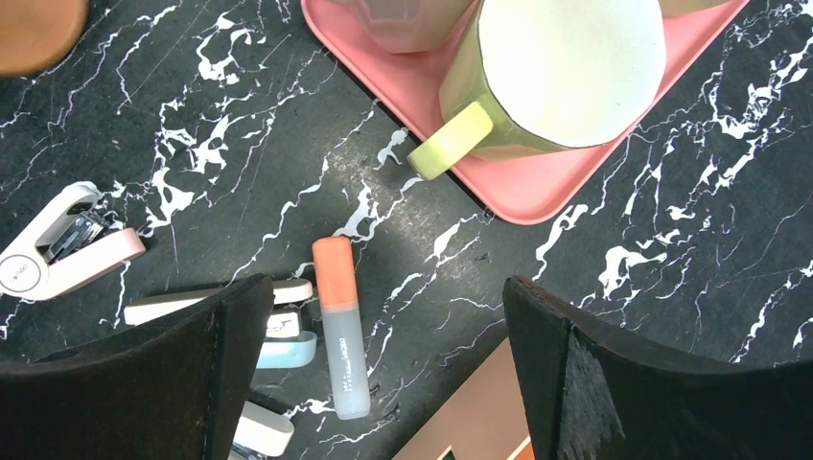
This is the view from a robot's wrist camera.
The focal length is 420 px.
Question: To carry the yellow-green cup @ x=555, y=76 over to the highlighter pen @ x=343, y=327, should the arm head toward the right side of the frame?
[1] no [2] yes
Answer: 1

Question: Looking from the camera, where would a wedge on the yellow-green cup @ x=555, y=76 stop it from drifting sideways into the white stapler @ x=61, y=254, right or left?
[1] right [2] left
Answer: 2

Question: Suppose the gripper picks items starting from the bottom of the frame and working up. Which of the highlighter pen @ x=343, y=327 or the yellow-green cup @ x=555, y=76 does it pick first?
[1] the yellow-green cup [2] the highlighter pen
Answer: 2

Question: With x increasing rightward in the image, would sorting the list [the highlighter pen @ x=343, y=327, the white stapler @ x=61, y=254] by ascending x leave it unchanged?
[1] no [2] yes
Answer: 1

Question: Would it be correct to say the yellow-green cup @ x=555, y=76 sits farther from the lens than the highlighter pen @ x=343, y=327?
[1] no [2] yes
Answer: 1

